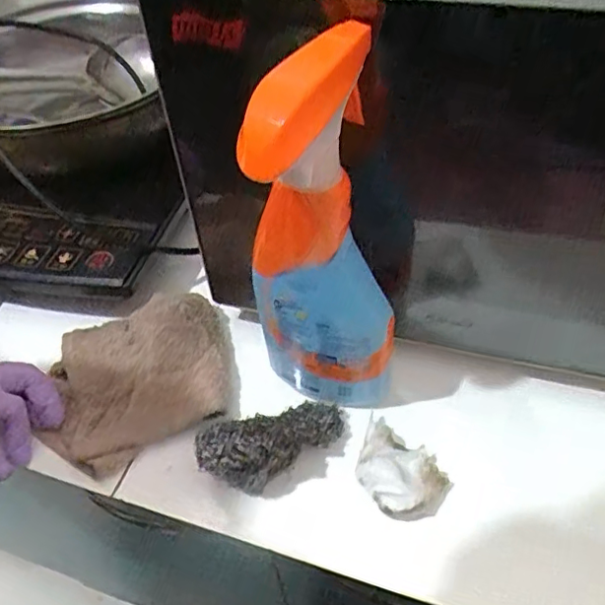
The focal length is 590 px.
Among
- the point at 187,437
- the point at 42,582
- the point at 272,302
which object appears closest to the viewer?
the point at 272,302

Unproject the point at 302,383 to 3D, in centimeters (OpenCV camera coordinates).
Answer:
(0.0, 6.2, 44.9)

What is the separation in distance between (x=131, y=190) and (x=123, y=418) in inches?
8.92

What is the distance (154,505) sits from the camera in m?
0.414

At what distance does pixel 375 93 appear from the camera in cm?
35.0

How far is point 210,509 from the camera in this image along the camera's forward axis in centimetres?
40.9

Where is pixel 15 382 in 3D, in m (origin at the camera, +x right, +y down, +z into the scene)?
(-0.216, 0.060, 0.443)

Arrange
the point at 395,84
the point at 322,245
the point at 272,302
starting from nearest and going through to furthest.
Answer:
the point at 395,84 → the point at 322,245 → the point at 272,302

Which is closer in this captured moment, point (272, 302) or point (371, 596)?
point (272, 302)

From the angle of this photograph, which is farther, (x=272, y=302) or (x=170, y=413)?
(x=170, y=413)

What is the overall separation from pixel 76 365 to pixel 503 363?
339 mm

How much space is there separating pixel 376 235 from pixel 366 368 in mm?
144

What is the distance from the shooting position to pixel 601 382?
449mm

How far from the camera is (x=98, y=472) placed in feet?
1.396

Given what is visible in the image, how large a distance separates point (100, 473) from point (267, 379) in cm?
18.5

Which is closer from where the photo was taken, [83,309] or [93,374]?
[93,374]

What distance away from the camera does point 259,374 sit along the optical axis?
0.566 metres

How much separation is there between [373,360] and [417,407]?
87mm

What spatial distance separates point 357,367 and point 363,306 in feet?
0.175

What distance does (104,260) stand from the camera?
516 mm

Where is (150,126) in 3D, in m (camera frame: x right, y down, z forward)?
(-0.140, -0.161, 0.540)

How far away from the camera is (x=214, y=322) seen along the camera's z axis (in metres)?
0.511

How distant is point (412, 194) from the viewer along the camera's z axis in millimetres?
419
